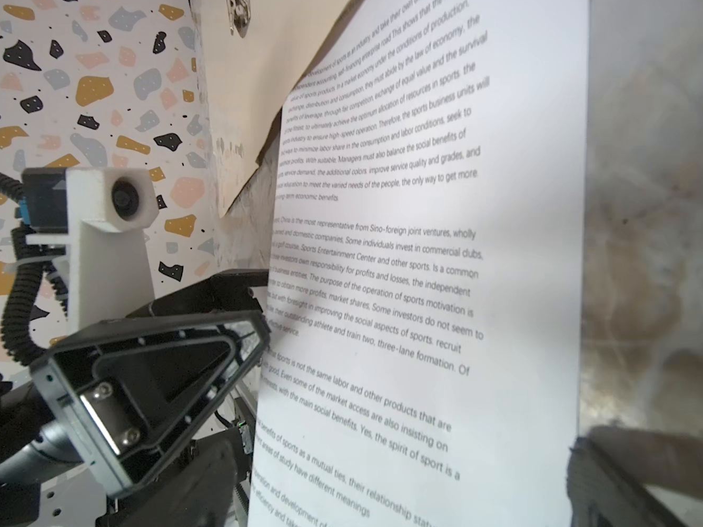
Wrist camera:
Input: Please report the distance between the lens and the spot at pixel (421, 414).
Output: I'd say 0.135 m.
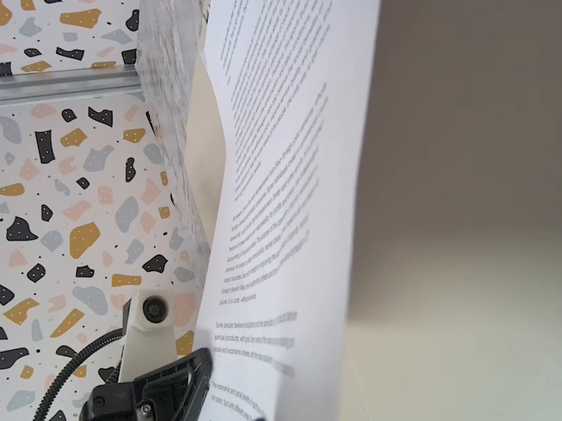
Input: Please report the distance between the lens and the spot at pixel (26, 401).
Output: I'd say 0.556 m.
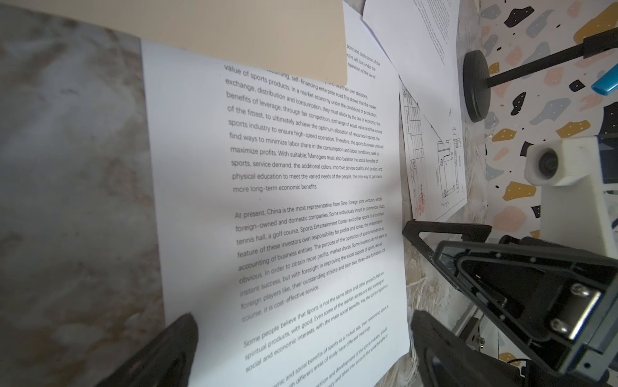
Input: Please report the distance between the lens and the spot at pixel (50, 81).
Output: I'd say 0.070 m.
